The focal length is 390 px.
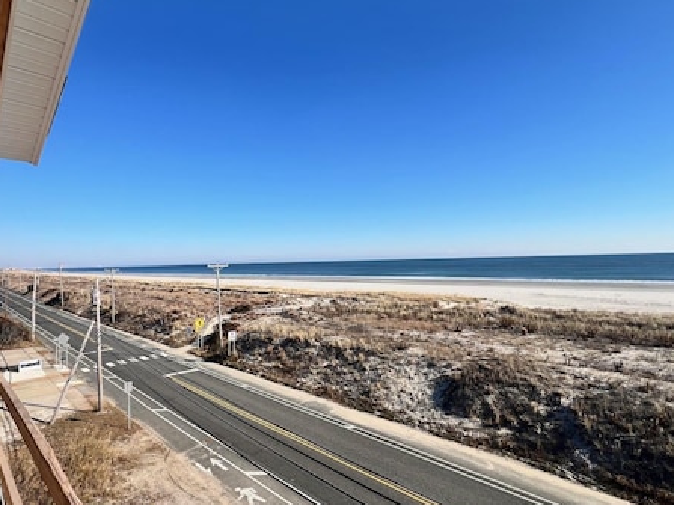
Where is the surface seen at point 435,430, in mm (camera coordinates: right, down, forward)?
(3976, 7460, 16478)

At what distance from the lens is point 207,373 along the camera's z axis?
23.8 m

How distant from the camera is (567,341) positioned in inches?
1020

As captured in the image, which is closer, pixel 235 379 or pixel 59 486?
pixel 59 486

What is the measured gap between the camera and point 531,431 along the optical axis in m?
15.7

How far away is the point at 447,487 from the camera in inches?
481

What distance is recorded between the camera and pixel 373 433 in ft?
52.2

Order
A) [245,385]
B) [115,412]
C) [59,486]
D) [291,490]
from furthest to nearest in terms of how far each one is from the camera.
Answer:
[245,385] → [115,412] → [291,490] → [59,486]

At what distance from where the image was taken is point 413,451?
1450cm

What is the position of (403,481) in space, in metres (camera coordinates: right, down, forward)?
(2.02, 7.28, 12.41)

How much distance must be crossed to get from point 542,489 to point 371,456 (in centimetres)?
533

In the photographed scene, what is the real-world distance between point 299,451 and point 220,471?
2.86m

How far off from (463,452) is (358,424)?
4.31 metres

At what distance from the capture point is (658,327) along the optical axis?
93.4 ft

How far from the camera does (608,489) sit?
12872 mm

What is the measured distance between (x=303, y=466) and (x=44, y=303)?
67.9 m

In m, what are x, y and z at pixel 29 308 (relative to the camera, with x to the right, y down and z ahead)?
(-45.98, 8.39, 54.09)

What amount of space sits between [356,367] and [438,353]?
4.75 meters

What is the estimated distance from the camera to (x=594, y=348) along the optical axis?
2387cm

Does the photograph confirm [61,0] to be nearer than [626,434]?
Yes

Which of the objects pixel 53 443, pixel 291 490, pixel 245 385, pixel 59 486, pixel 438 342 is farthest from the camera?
pixel 438 342

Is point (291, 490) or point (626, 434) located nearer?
point (291, 490)

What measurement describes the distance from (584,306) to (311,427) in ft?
122
